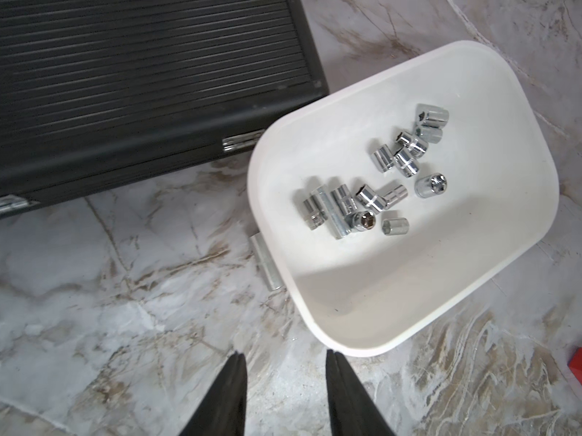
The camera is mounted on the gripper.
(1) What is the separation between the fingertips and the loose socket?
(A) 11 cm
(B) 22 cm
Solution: (A)
